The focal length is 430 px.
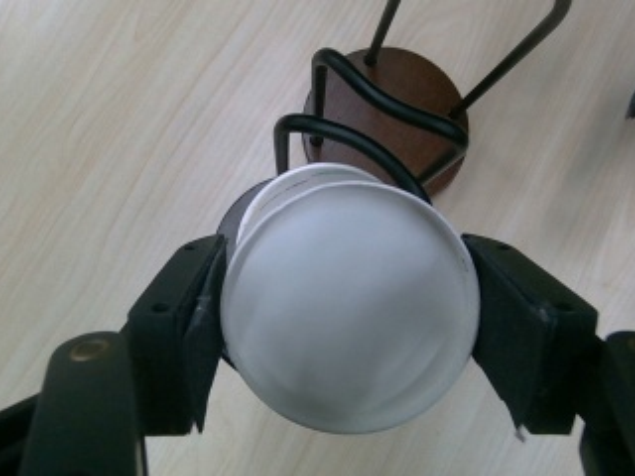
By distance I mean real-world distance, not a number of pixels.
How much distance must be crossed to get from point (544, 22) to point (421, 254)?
0.506 ft

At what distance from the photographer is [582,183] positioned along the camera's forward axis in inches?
11.46

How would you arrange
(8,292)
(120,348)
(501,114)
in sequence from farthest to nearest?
1. (501,114)
2. (8,292)
3. (120,348)

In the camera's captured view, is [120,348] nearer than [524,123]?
Yes

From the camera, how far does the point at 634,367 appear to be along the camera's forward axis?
2.44 inches

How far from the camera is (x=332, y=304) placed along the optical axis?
0.283 ft

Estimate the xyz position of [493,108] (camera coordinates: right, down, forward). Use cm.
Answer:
(11.7, -8.7, 29.2)

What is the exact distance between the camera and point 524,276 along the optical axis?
3.19 inches

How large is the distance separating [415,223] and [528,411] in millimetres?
39

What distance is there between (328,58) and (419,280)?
0.10m

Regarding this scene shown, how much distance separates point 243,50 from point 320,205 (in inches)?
9.33

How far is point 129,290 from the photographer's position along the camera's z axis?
0.26m

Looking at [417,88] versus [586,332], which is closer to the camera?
[586,332]

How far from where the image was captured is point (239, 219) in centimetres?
26.1

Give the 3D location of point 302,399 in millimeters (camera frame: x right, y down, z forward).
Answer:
(-3, 33, 86)

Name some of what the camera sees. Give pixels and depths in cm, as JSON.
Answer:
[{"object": "top cup", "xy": [348, 298], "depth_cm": 8.6}]

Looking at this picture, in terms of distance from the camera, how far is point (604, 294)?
28.5 cm

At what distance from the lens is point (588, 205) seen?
0.952 ft
